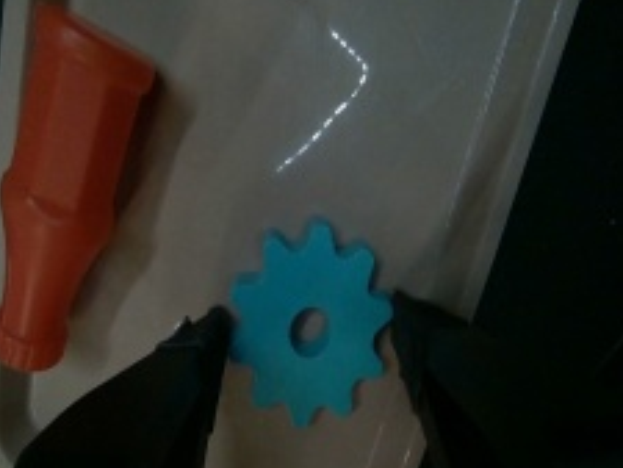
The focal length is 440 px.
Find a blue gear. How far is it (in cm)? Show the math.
Pixel: (308, 375)
Edge pixels: (243, 321), (381, 327)
Size in the image = √((381 − 243)² + (327 − 321)²) = 138 px
Actual size ≈ 4.5 cm
Distance from the camera = focal length × actual size / size in the image = 440 × 4.5 / 138 = 14.3 cm
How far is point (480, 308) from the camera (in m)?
0.15
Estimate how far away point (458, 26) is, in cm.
13.1
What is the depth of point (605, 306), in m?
0.15
